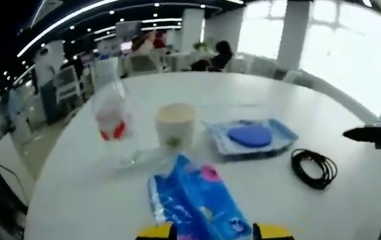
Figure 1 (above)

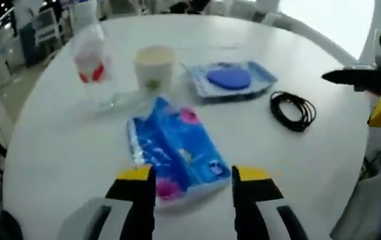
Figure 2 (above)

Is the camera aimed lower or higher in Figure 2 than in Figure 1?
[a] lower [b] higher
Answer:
a
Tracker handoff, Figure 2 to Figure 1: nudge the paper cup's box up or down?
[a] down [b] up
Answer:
a
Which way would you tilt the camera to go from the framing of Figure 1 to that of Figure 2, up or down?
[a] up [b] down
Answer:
b
